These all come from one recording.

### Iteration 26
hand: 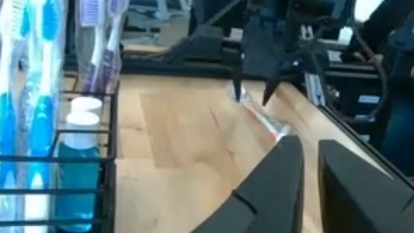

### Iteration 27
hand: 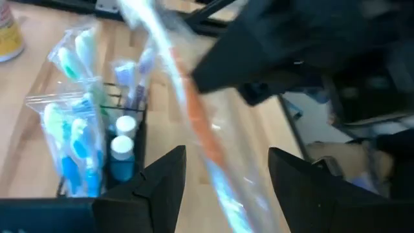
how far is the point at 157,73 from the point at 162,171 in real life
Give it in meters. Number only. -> 0.394
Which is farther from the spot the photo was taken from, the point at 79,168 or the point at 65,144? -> point at 79,168
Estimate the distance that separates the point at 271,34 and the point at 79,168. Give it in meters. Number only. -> 0.187
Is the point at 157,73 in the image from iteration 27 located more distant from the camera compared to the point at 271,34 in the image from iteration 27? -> yes
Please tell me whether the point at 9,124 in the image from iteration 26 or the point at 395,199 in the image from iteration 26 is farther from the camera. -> point at 9,124 in the image from iteration 26
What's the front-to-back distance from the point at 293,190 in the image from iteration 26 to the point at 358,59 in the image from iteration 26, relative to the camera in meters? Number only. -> 0.771
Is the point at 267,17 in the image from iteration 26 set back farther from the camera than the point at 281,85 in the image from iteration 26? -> no
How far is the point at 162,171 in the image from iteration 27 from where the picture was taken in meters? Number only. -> 0.076
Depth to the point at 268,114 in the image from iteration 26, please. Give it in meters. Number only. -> 0.603
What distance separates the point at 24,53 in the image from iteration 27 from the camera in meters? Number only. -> 0.376
